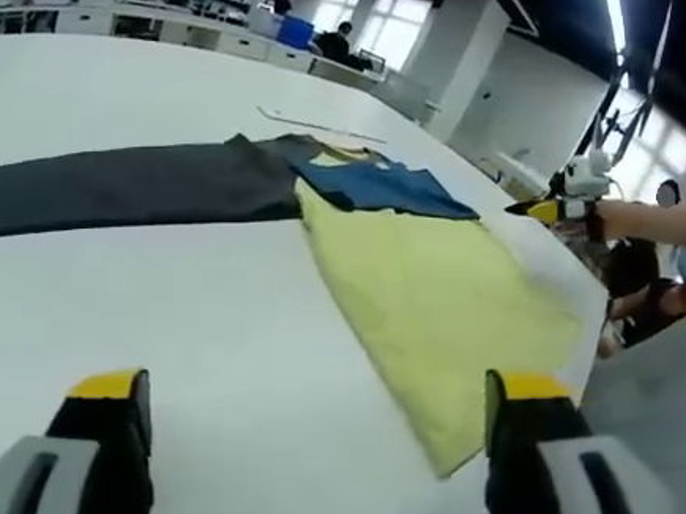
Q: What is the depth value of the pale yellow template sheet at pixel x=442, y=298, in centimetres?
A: 28.7 centimetres
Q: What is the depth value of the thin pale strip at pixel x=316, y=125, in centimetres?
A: 55.8 centimetres
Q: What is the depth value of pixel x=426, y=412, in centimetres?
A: 18.5 centimetres
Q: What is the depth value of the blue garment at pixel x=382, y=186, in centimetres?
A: 42.1 centimetres
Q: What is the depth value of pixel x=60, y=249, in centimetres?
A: 14.9 centimetres
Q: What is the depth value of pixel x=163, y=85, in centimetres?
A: 43.0 centimetres
